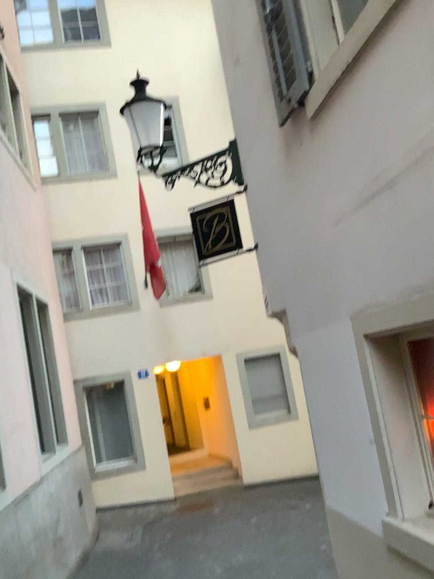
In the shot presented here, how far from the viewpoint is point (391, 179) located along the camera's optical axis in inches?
114

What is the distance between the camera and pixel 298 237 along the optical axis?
14.3 feet

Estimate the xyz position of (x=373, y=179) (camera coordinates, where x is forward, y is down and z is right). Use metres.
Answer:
(3.06, -0.53, 0.76)

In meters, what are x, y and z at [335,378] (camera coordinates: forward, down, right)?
(3.93, 0.56, 0.75)

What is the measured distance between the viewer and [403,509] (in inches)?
133

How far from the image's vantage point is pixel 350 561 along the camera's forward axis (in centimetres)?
417

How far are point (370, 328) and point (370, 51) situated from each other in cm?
135

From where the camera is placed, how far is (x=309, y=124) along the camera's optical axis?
12.6ft

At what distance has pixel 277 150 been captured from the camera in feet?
14.5

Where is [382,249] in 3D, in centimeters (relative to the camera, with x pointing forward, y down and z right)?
(308, -19, 81)

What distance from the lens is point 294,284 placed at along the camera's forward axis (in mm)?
4591

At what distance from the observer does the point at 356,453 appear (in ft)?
12.6

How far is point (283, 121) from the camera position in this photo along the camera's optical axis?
4.08 meters
